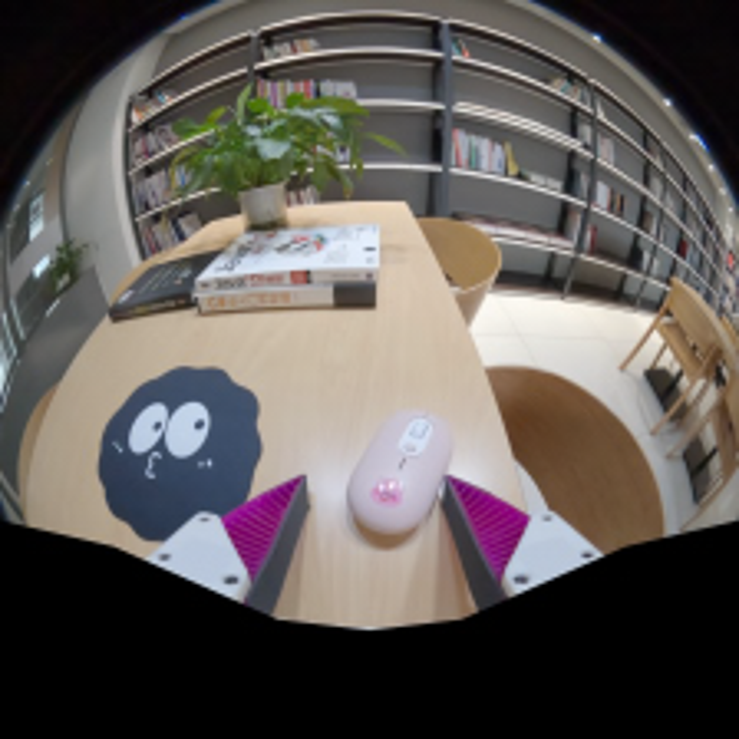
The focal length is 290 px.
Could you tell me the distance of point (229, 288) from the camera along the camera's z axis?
355mm

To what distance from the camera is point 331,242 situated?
1.355 ft

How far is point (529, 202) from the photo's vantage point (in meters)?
1.69

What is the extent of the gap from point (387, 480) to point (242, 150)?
1.703 feet

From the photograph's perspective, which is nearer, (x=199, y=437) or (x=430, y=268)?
(x=199, y=437)

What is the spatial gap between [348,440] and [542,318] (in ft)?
6.41

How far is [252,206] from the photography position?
18.99 inches

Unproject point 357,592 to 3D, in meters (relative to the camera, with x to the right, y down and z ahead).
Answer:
(-0.008, 0.147, 0.147)

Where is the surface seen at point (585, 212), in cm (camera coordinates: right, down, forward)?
(151.7, -109.7, 134.6)

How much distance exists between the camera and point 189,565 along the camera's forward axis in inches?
2.39

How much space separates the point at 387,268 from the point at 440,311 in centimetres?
14.2

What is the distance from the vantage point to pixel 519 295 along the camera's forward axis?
1922mm

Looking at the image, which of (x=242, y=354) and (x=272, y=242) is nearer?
(x=242, y=354)

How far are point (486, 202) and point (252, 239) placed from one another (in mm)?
1935

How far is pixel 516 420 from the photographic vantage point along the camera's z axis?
365 millimetres

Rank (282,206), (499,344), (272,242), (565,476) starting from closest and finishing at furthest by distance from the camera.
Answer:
1. (565,476)
2. (272,242)
3. (282,206)
4. (499,344)

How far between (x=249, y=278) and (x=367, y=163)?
1.65 metres

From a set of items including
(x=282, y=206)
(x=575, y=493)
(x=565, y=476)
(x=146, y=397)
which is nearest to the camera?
(x=146, y=397)

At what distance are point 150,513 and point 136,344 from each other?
28.7 cm

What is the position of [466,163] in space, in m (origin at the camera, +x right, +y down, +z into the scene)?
(0.601, -1.276, 1.377)

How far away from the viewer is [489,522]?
104mm

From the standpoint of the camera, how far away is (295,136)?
37.7cm

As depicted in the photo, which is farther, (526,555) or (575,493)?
(575,493)
